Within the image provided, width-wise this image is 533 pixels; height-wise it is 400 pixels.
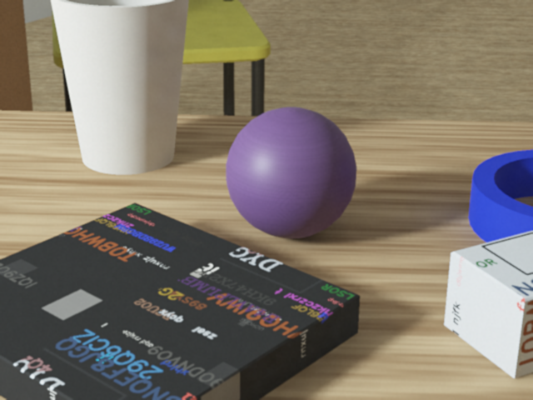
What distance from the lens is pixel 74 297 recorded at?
17.12 inches

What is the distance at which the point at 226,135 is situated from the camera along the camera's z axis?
0.67 meters

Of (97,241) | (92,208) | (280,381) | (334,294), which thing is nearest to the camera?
(280,381)

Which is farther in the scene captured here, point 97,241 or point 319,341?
point 97,241

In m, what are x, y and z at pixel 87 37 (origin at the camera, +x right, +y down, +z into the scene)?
(-0.098, -0.089, 0.563)

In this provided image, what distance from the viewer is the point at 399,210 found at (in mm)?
564

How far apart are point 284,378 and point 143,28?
0.770 feet

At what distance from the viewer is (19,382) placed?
39.0 cm

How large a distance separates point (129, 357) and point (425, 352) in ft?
0.42

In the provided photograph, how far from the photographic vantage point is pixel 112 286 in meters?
0.44

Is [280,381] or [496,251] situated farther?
[496,251]

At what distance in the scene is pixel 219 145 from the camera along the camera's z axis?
64.9 cm

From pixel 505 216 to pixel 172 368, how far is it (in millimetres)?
207

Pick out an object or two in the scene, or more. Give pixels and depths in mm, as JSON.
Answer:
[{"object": "ball", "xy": [291, 172], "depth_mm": 491}]

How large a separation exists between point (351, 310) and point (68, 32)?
0.791 feet

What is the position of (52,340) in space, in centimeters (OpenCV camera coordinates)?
(-8.4, 5.5, 40.4)

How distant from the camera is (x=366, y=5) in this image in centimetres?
427.7

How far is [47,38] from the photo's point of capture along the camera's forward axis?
3776mm
